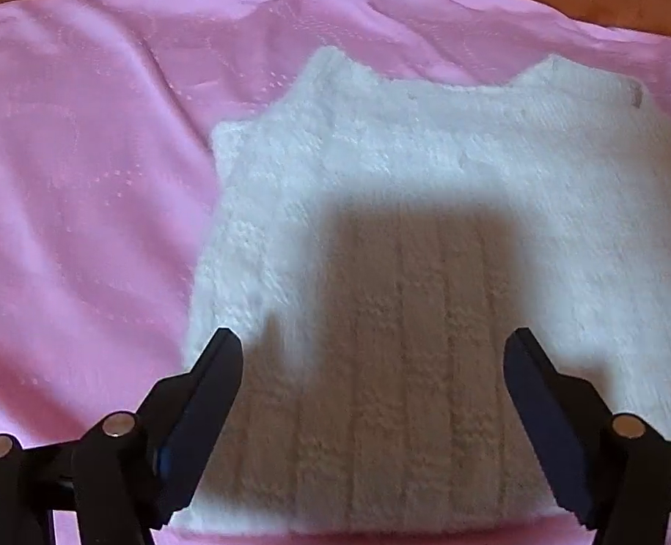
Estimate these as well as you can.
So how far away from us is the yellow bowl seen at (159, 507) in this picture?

I can't see the yellow bowl here.

How much distance separates the camera from the spot at (394, 110)?

238 millimeters.

Need depth of the white knit sweater vest seen at (444, 187) from the camera.

212 millimeters.

